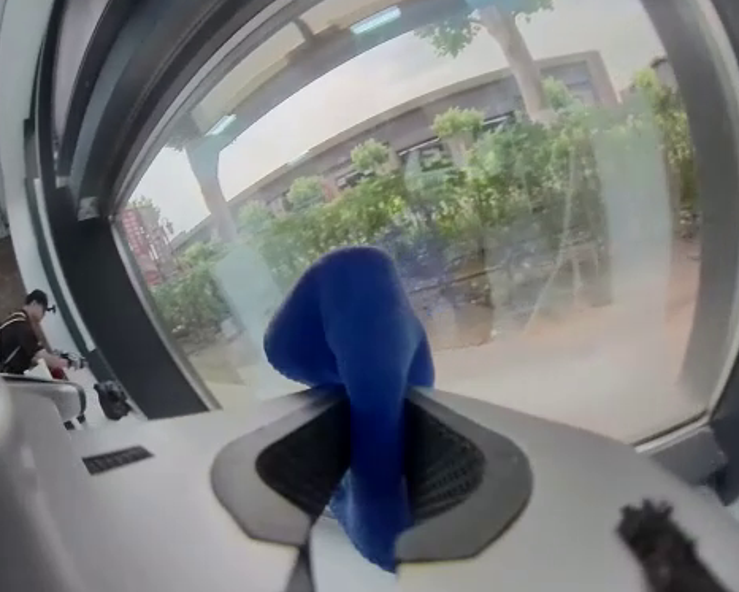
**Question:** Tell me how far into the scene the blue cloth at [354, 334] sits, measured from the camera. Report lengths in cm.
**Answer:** about 9.9 cm

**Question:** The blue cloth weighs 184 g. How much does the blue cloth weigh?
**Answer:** The blue cloth weighs 184 g.

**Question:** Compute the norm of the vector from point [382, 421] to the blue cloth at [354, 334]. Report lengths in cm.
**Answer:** about 3.7 cm

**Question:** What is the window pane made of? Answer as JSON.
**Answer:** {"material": "glass"}

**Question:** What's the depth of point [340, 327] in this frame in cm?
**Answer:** about 10.1 cm

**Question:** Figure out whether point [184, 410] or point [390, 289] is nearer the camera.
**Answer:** point [390, 289]

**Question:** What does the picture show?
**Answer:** A gripper holds a piece of blue fabric in front of a large window, with plants and a building outside and a person in a cap at the left.

